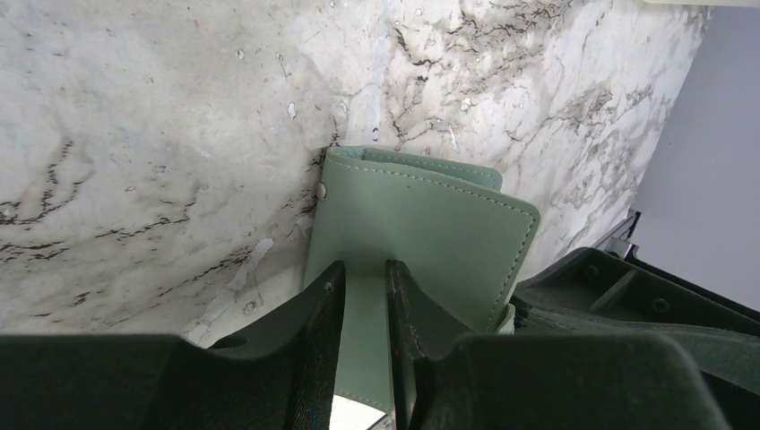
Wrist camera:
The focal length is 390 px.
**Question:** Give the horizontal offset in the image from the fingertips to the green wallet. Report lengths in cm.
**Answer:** 1.9 centimeters right.

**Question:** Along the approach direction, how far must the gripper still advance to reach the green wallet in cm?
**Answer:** 1.2 centimeters.

